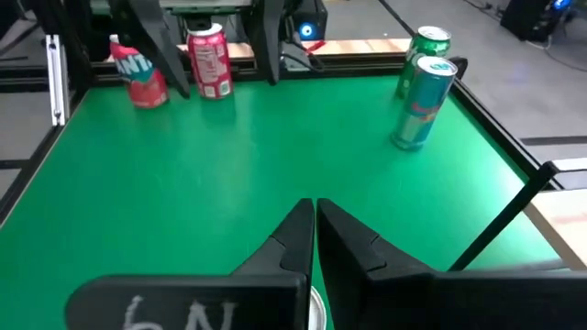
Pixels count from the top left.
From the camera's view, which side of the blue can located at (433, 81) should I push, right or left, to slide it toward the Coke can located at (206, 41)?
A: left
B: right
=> B: right
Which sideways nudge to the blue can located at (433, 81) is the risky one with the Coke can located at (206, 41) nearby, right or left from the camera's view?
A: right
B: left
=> B: left
